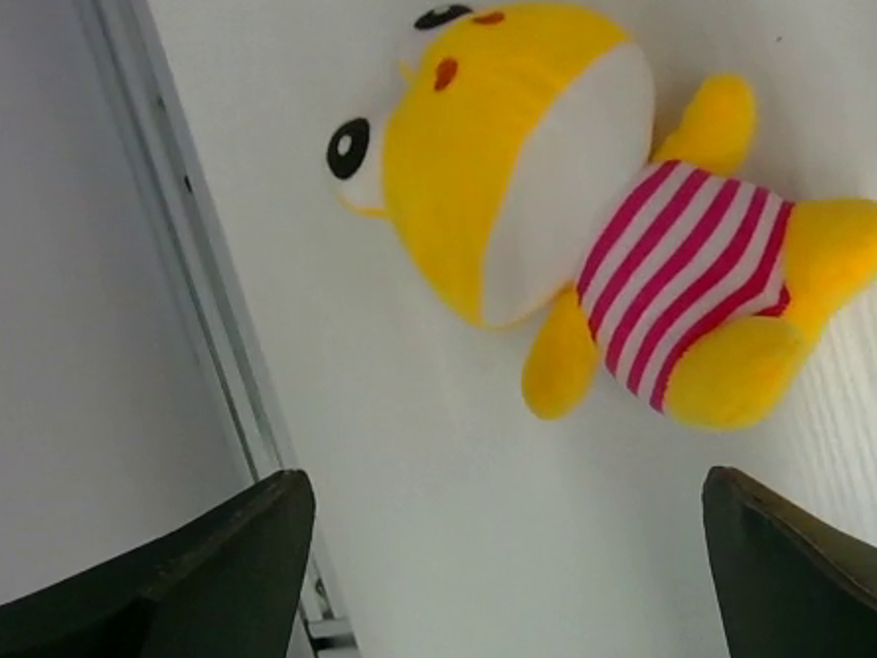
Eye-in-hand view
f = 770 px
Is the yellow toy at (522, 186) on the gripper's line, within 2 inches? Yes.
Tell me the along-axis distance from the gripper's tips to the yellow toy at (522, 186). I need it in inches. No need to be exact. 5 inches.
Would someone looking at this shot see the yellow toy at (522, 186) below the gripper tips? No.
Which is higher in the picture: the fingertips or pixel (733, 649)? The fingertips.
